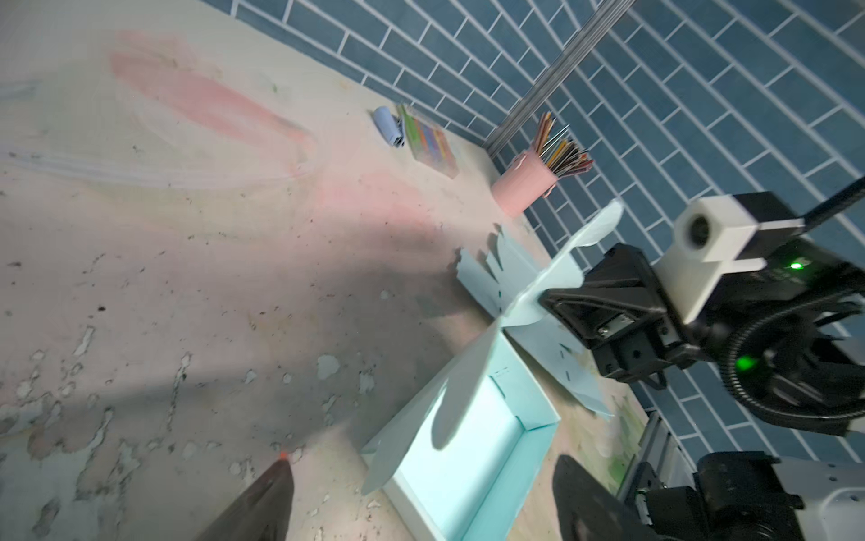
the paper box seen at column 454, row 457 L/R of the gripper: right
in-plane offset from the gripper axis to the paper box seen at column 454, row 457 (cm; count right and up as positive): 3.3, -15.5
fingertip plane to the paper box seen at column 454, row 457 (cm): 12.1
